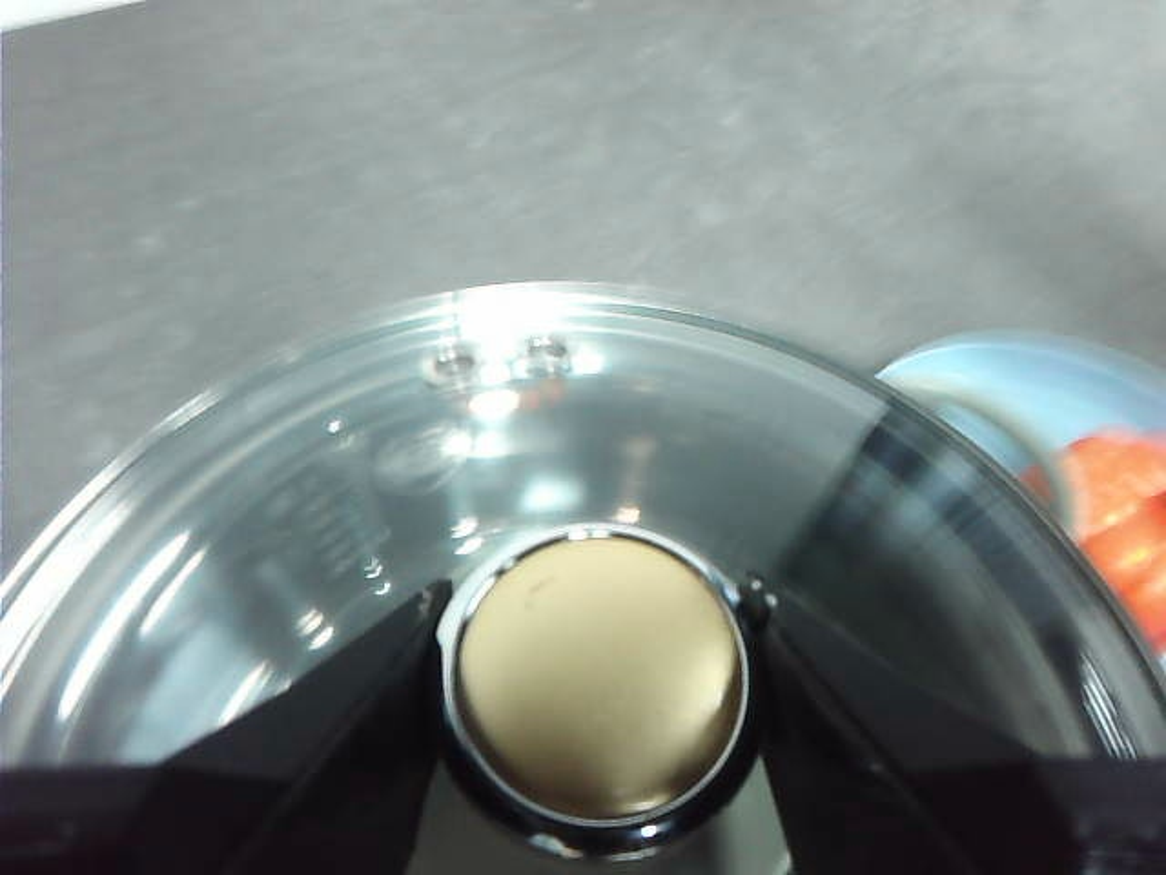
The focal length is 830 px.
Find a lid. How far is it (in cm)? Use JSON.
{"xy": [403, 454], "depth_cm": 22.8}
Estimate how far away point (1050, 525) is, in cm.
18.8
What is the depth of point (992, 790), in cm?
6.1
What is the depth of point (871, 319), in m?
0.423
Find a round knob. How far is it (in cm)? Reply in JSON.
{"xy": [602, 669], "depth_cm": 10.4}
